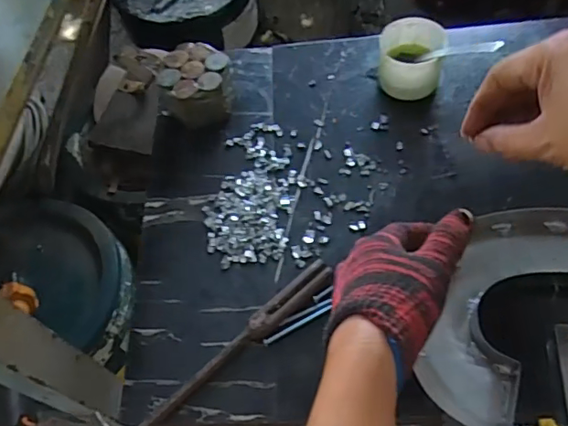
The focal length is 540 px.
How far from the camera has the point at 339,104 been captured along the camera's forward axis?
573mm

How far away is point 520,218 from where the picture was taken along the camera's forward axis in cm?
47.9

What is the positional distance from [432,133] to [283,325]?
24.7 centimetres

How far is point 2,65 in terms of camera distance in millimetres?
405

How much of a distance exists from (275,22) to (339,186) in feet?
3.847

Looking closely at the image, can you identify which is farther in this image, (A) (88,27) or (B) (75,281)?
(A) (88,27)

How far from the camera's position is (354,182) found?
1.705 feet

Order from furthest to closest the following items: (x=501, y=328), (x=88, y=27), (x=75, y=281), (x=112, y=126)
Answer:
(x=88, y=27) → (x=112, y=126) → (x=75, y=281) → (x=501, y=328)

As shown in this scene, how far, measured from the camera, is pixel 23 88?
406 millimetres

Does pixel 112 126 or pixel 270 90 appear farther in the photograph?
pixel 112 126

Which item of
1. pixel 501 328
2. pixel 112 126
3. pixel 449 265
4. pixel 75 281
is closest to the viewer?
pixel 449 265

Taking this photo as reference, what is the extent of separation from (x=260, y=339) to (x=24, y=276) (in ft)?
1.601

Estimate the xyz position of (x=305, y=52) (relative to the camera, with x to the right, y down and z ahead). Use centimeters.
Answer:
(2.4, -18.3, 61.7)

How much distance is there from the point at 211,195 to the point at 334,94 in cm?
17.4

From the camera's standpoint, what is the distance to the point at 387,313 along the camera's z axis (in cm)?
32.7

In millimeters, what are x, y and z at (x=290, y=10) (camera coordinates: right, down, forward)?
(18, -579, 1547)

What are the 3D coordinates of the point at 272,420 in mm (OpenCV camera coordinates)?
(-9, 160, 418)

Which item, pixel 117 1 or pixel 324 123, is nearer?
pixel 324 123

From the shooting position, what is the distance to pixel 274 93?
0.590 m

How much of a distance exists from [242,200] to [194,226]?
5.2 centimetres

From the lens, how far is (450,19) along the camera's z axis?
123.3 cm

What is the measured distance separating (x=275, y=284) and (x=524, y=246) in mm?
218

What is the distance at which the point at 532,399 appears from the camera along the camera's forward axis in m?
0.420
